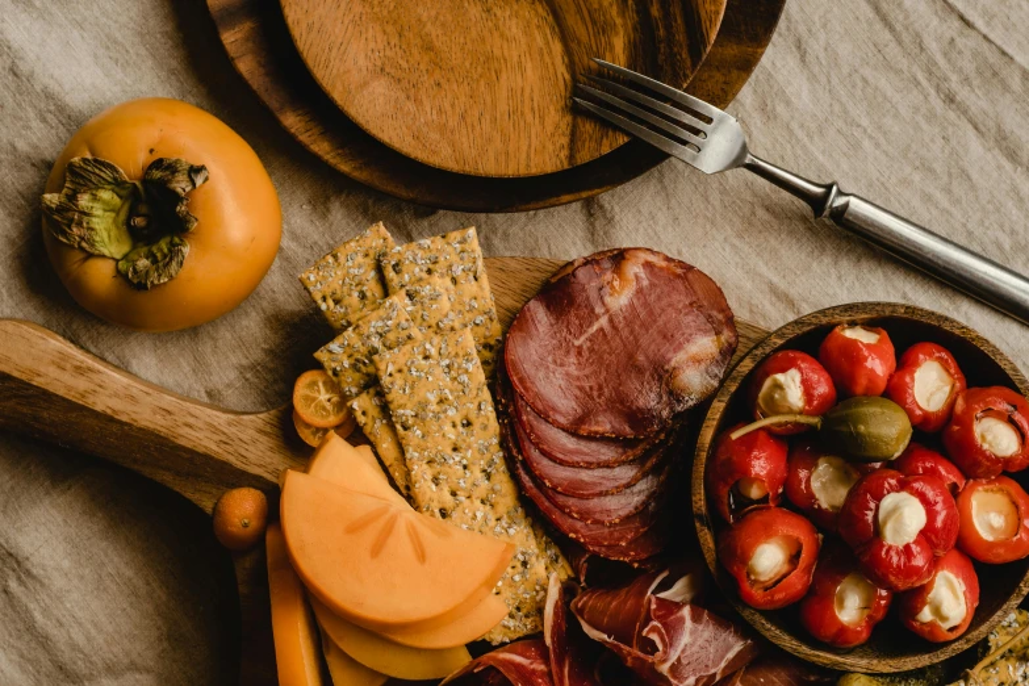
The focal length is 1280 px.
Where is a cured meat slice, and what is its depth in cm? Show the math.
Location: (620, 343)
Endpoints: (510, 377), (731, 312)
Span in pixels = √((731 - 510)² + (377 - 312)²) = 230 px
Real span ≈ 7.5 cm
Depth = focal length · real span / span in pixels = 1280 · 7.5 / 230 = 41.7 cm
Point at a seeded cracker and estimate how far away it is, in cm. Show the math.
Location: (464, 463)
Endpoints: (411, 344), (538, 628)
Span in pixels = √((538 - 411)² + (628 - 344)²) = 311 px
Real span ≈ 10.1 cm
Depth = focal length · real span / span in pixels = 1280 · 10.1 / 311 = 41.6 cm
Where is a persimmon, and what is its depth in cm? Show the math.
Location: (160, 216)
Endpoints: (50, 174), (271, 260)
Span in pixels = √((271 - 50)² + (260 - 174)²) = 237 px
Real span ≈ 7.5 cm
Depth = focal length · real span / span in pixels = 1280 · 7.5 / 237 = 40.5 cm
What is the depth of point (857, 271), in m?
0.454
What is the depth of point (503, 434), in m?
0.421
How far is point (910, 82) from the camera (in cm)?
45.6
